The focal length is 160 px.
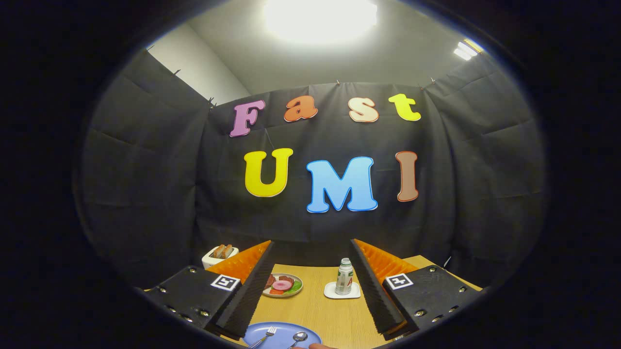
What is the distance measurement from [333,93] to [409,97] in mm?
494

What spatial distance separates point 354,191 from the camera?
732 millimetres

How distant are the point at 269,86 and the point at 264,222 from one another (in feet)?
6.336

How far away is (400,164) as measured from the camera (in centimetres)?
71.6

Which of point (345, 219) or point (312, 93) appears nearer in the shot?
point (345, 219)

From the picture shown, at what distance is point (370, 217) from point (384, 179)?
0.223 m

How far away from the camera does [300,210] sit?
30.21 inches

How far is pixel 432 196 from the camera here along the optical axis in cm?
66.4

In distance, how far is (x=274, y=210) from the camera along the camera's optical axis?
0.789 m

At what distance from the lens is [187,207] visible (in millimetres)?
823

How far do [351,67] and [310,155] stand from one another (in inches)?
58.70

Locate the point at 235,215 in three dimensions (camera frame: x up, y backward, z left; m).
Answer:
(-0.232, -0.827, 0.460)

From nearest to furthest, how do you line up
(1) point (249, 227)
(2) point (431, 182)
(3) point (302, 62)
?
(2) point (431, 182), (1) point (249, 227), (3) point (302, 62)

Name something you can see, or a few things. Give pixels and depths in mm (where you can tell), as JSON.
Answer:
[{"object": "silver spoon", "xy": [298, 337]}, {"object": "white coaster", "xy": [331, 291], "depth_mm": 476}, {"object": "silver fork", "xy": [264, 336]}]

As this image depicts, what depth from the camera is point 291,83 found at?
164.3 cm

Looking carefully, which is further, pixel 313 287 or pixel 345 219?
pixel 345 219

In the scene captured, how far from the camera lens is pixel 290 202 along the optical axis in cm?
77.9

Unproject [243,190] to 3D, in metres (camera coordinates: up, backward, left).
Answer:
(-0.061, -0.837, 0.400)
